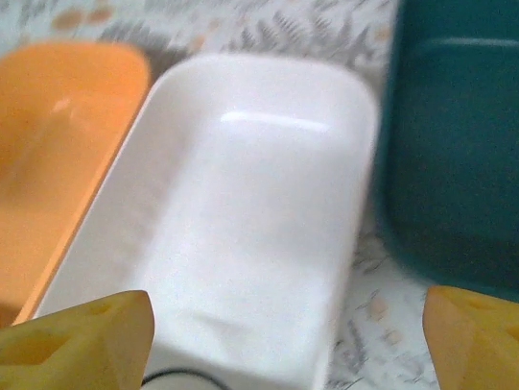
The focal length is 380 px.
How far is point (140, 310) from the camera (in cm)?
8.7
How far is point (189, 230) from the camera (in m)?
0.283
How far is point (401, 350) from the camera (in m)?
0.225
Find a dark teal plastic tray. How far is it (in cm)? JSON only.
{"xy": [481, 179], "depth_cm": 26.6}
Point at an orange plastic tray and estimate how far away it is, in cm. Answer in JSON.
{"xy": [58, 103], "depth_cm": 36.5}
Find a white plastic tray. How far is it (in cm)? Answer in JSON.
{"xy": [225, 212], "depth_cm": 28.5}
